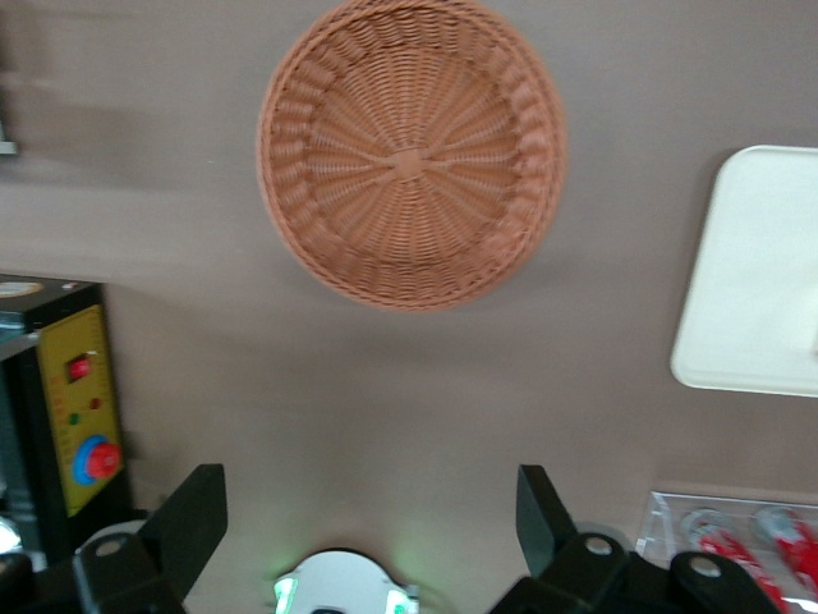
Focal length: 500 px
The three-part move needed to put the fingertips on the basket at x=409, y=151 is 1.1 cm to the right, 15.8 cm up and 37.3 cm forward.
